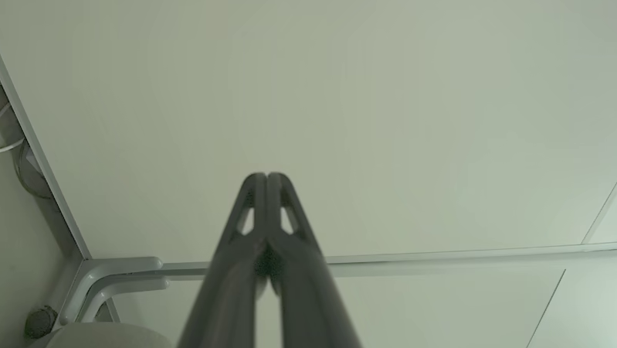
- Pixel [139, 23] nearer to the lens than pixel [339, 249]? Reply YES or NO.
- YES.
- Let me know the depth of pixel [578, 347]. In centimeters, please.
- Approx. 119.6 cm.
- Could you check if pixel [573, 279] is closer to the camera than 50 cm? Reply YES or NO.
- NO.
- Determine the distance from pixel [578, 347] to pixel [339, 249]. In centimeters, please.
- Approx. 86.8 cm.
